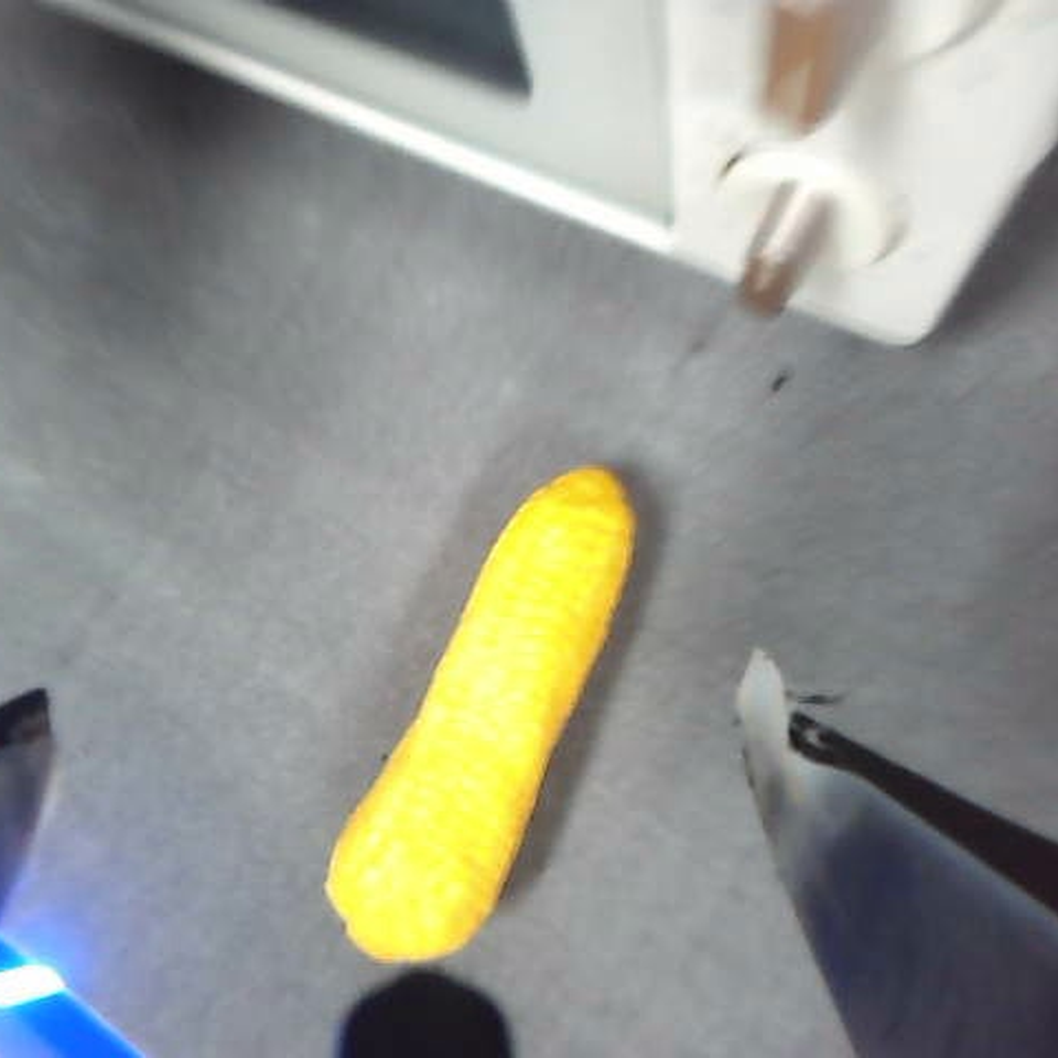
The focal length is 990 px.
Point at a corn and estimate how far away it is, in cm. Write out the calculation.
Location: (424, 854)
Opposite edges: (374, 957), (614, 476)
Size in the image = √((614 - 374)² + (957 - 476)²) = 538 px
True size ≈ 13.8 cm
Distance from the camera = focal length × true size / size in the image = 990 × 13.8 / 538 = 25.4 cm
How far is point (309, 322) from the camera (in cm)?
31.3
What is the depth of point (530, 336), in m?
0.295
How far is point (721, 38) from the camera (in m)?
0.166
